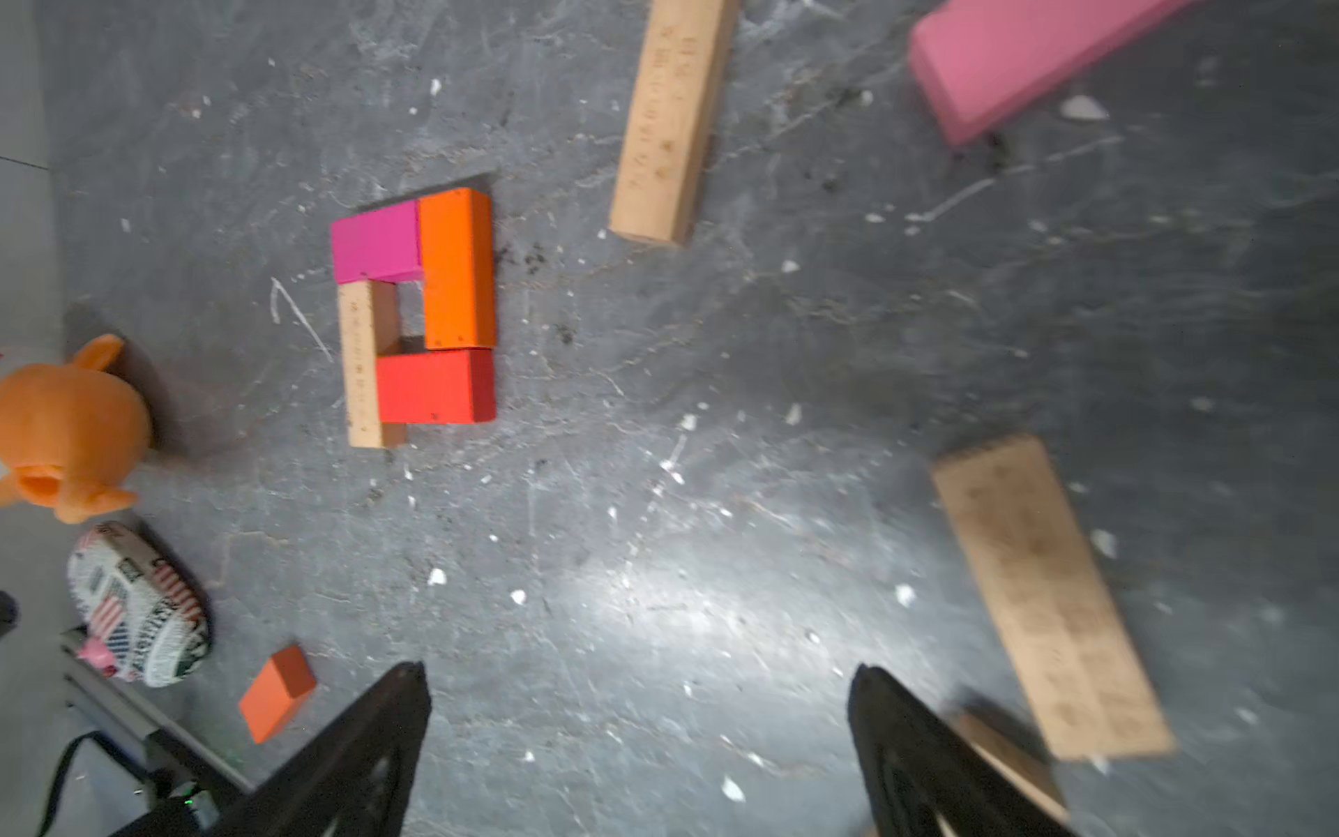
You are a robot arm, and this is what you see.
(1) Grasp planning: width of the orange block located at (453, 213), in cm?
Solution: 3.1 centimeters
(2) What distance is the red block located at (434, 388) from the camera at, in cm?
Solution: 20.7 centimeters
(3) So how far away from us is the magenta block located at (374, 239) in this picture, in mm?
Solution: 216 millimeters
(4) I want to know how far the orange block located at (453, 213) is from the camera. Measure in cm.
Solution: 19.4 centimeters
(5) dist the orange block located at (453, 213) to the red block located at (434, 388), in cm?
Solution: 6.9 centimeters
